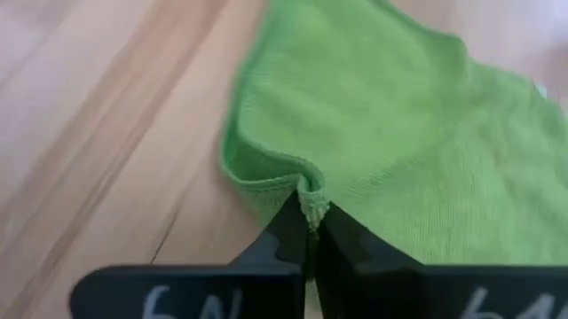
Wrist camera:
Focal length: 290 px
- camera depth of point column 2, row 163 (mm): 97
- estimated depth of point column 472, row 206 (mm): 183
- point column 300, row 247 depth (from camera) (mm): 65
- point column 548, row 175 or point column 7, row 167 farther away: point column 548, row 175
